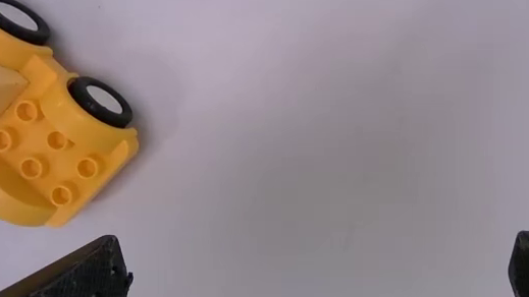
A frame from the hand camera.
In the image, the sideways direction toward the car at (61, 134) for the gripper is left.
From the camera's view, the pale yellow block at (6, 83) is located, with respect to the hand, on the left.
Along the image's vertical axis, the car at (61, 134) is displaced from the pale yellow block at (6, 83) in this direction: down.
